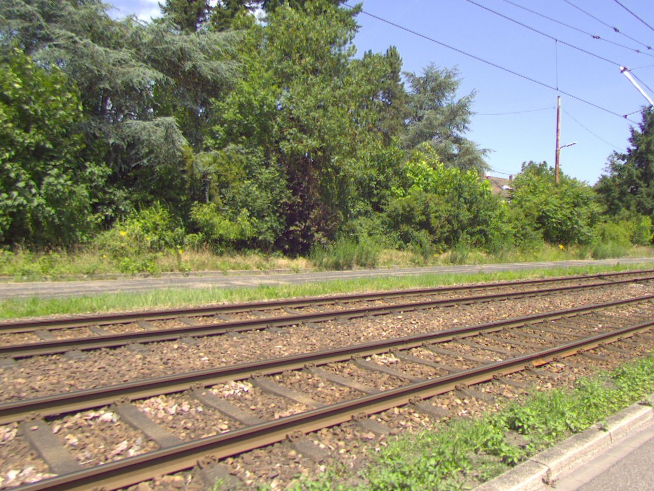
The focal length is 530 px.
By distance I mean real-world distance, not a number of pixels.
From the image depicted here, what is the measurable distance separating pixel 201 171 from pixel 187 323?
36.8 feet

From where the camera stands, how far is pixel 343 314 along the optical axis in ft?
30.3

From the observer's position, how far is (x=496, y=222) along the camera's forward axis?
99.8 ft

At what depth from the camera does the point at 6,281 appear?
44.0ft

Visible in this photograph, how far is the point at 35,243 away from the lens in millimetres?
15060

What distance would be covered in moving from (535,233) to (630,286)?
17.9m

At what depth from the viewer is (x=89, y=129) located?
17529 mm

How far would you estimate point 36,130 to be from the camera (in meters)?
15.2

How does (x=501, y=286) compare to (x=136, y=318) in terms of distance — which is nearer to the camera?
(x=136, y=318)

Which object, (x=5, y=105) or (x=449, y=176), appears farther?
(x=449, y=176)

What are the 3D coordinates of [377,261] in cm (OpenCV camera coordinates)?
(213, 65, 2294)

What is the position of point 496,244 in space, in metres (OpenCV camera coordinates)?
(9.53, -0.03, 30.40)

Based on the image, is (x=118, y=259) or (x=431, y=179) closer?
(x=118, y=259)

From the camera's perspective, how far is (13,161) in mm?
14165

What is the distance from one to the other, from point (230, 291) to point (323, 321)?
3252 millimetres

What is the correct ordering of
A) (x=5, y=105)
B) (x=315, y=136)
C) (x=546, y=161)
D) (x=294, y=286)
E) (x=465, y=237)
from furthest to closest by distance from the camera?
(x=546, y=161) > (x=465, y=237) > (x=315, y=136) > (x=5, y=105) > (x=294, y=286)

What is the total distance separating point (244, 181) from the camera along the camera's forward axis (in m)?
20.1

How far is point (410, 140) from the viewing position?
4912 cm

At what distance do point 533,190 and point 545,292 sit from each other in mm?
25636

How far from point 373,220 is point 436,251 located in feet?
11.9

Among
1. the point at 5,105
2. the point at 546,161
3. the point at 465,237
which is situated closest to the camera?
the point at 5,105

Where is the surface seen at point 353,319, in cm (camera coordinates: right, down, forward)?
(44, 120, 902)

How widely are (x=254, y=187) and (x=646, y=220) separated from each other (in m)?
46.0
